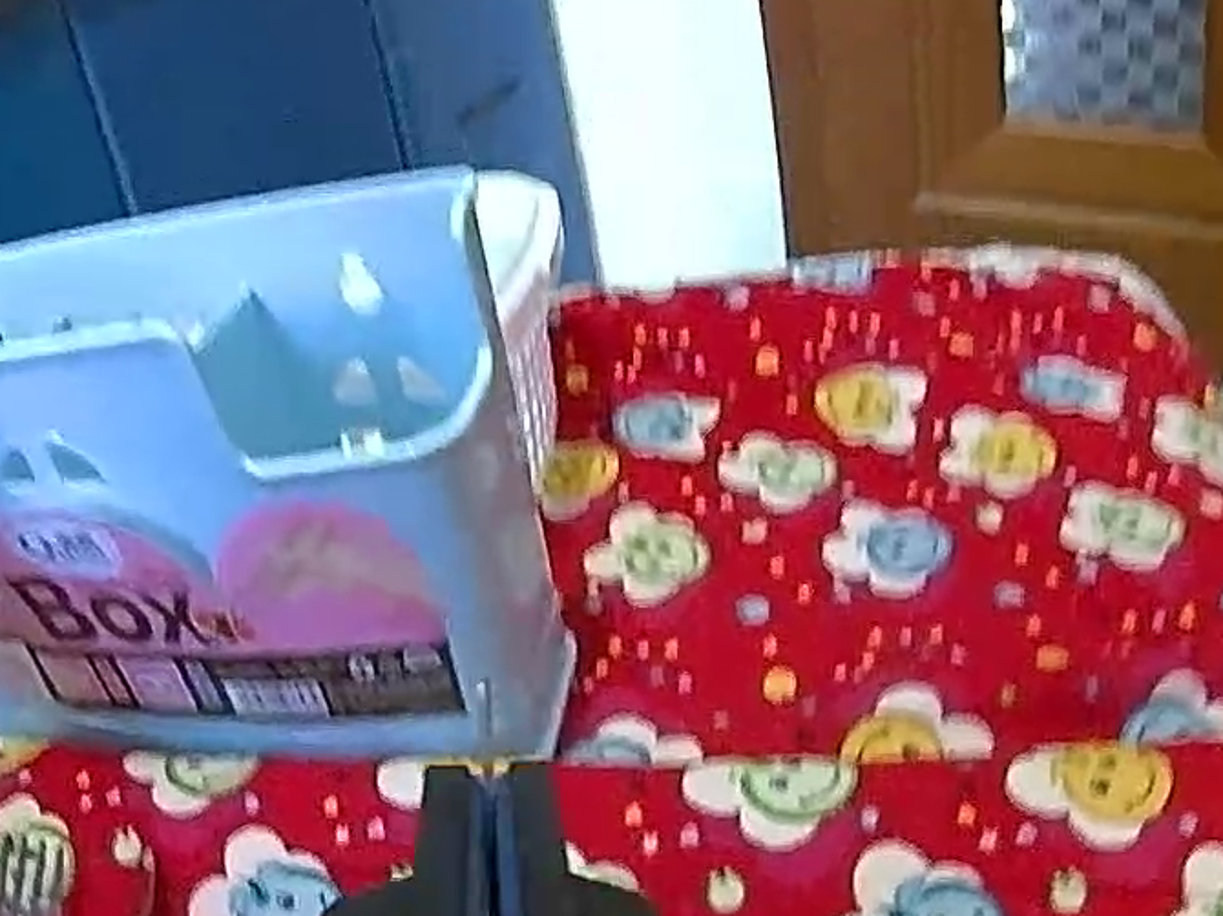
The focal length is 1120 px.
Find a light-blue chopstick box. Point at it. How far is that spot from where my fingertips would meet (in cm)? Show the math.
Where the fingertips would meet: pixel (486, 823), depth ~ 12.9 cm
Light-blue chopstick box: pixel (194, 477), depth ~ 23.4 cm
Forward = object depth - fingertip depth = 23.4 - 12.9 = 10.5 cm
Right of the fingertips ~ -6.1 cm
Down from the fingertips ~ -4.5 cm
Straight-line distance = sqrt(forward**2 + right**2 + down**2) = sqrt(10.5**2 + (-6.1)**2 + (-4.5)**2) = 13.0 cm
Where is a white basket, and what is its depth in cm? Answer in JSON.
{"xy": [519, 214], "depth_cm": 35.8}
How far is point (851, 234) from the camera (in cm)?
136.2
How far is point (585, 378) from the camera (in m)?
0.43
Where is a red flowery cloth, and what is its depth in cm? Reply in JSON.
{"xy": [1055, 823], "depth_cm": 21.5}
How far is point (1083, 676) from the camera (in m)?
0.26
